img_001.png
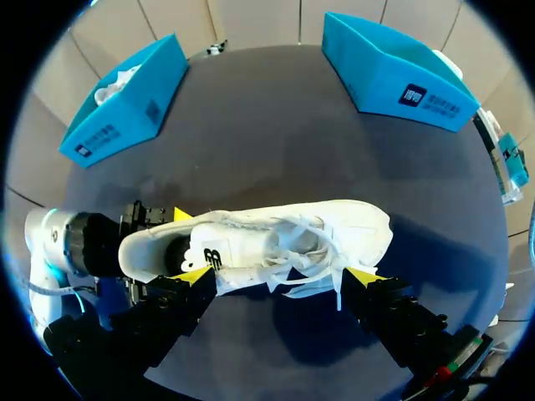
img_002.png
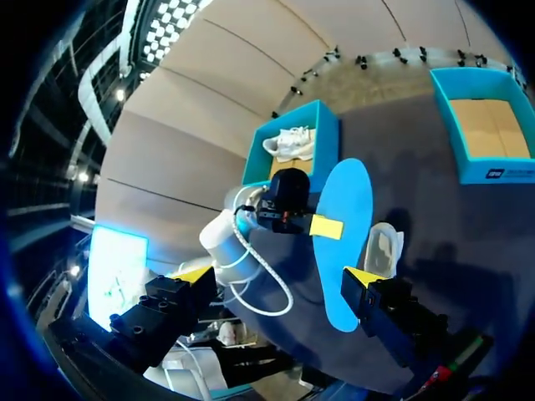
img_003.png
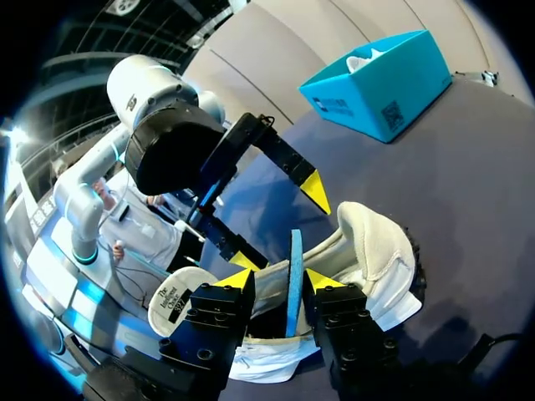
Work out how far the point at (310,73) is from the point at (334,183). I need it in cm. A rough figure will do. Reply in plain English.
In the real scene, the point at (310,73) and the point at (334,183) are separated by 154 cm, point to point.
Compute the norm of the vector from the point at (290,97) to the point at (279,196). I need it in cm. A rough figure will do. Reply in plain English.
Straight-line distance, the point at (290,97) to the point at (279,196): 148 cm.
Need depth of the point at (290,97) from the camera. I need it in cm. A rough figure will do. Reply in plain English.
In camera coordinates, the point at (290,97) has a depth of 149 cm.
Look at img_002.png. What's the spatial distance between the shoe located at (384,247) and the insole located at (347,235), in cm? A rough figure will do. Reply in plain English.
The estimated distance from the insole located at (347,235) to the shoe located at (384,247) is 27 cm.
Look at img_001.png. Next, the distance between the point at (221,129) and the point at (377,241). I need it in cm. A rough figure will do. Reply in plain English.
The distance from the point at (221,129) to the point at (377,241) is 29 cm.
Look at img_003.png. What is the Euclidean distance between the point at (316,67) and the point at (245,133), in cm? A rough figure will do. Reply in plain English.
The direct distance between the point at (316,67) and the point at (245,133) works out to 167 cm.
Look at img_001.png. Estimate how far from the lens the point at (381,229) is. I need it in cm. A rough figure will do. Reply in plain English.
The distance between the lens and the point at (381,229) is 16 cm.
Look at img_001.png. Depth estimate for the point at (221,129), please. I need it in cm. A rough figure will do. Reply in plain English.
Looking through the camera, the point at (221,129) is about 27 cm away.
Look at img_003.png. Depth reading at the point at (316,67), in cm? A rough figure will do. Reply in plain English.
The camera depth at the point at (316,67) is 123 cm.
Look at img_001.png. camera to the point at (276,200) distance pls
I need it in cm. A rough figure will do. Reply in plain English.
The estimated depth of the point at (276,200) from the camera is 24 cm.
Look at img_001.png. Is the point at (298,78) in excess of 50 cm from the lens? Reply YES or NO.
NO
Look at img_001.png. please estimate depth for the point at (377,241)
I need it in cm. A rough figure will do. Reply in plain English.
The camera depth at the point at (377,241) is 16 cm.
